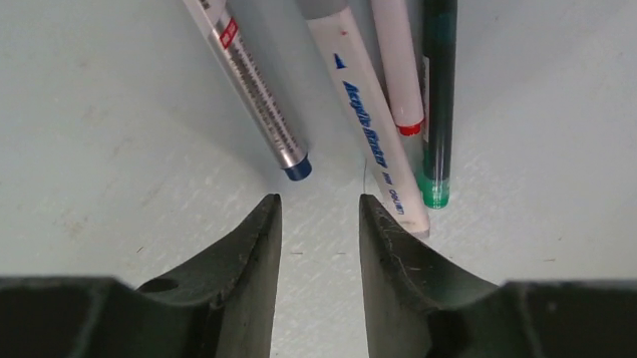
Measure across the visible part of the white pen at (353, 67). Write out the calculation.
True span ≈ 1.2 cm
Endpoints: (331, 77), (370, 61)
Span in pixels = √((370 - 331)² + (77 - 61)²) = 42 px
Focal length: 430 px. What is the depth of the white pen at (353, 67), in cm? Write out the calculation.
Depth = focal length × true span / span in pixels = 430 × 1.2 / 42 = 12.3 cm
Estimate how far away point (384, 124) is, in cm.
13.3
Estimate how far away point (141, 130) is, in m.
0.134
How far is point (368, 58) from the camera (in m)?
0.124
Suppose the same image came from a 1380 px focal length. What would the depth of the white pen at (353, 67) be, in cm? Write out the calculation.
Depth = focal length × true span / span in pixels = 1380 × 1.2 / 42 = 39.4 cm
